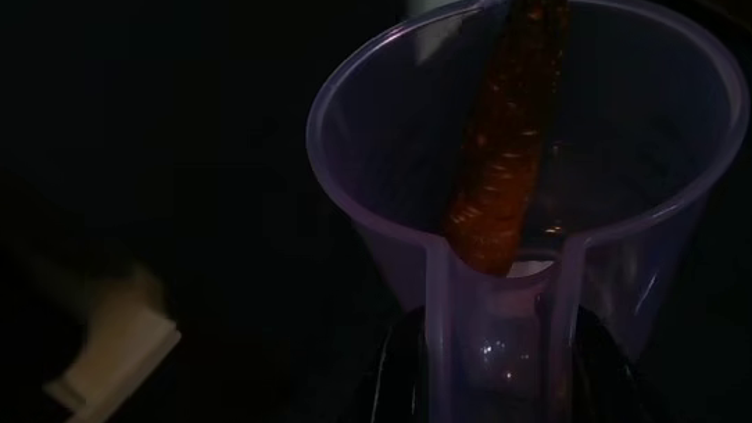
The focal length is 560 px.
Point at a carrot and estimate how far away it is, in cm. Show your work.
Position in the image: (508, 132)
Edge pixels: (480, 85), (554, 106)
Size in the image = sqrt((554 - 480)^2 + (106 - 85)^2) = 77 px
True size ≈ 1.6 cm
Distance = focal length * true size / size in the image = 560 * 1.6 / 77 = 11.6 cm
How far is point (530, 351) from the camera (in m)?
0.090
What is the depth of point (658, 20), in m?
0.133
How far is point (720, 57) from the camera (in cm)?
12.3
